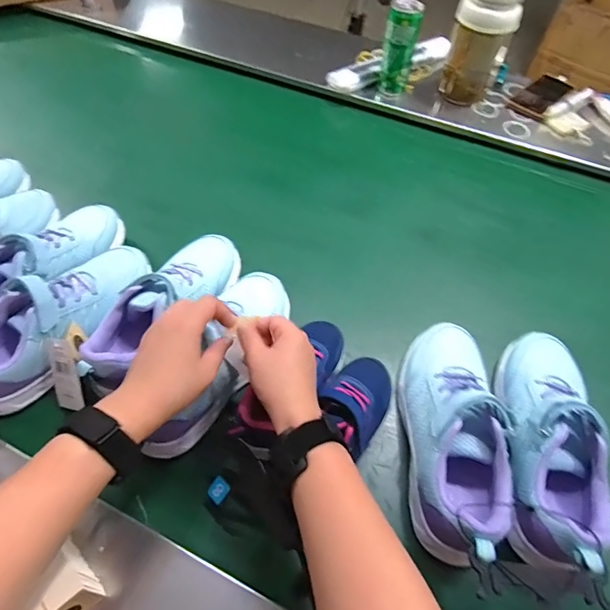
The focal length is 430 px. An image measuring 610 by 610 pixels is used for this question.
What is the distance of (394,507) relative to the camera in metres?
0.430

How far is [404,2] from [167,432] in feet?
2.486

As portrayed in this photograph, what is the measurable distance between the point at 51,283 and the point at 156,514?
0.892 feet

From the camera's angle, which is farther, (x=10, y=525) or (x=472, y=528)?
(x=472, y=528)

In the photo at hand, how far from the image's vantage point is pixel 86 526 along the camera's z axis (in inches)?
16.96

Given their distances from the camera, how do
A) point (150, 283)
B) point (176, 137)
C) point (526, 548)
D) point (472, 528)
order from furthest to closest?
point (176, 137)
point (150, 283)
point (526, 548)
point (472, 528)

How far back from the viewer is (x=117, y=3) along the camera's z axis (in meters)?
1.021

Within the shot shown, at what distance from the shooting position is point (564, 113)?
0.777 meters

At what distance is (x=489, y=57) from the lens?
75.0 centimetres

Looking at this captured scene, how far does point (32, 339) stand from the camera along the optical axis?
44.3 centimetres

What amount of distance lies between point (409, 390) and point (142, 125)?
2.095 ft

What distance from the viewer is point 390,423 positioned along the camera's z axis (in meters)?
0.474

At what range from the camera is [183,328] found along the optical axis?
0.350 meters

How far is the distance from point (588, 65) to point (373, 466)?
1.665 meters

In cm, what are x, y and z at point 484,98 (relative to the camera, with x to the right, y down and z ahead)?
(33.9, -39.2, 81.1)

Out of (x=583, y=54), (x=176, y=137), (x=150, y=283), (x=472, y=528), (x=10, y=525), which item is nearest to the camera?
(x=10, y=525)

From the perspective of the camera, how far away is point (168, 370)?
0.335m

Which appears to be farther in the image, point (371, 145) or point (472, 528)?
point (371, 145)

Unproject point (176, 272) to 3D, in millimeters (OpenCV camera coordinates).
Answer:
(-152, -38, 508)

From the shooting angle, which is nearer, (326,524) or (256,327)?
(326,524)

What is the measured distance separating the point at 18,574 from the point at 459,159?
78.8cm

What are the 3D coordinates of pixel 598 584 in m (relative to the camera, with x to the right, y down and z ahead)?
(0.226, 0.215, 0.329)

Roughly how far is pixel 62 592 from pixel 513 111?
3.070 feet
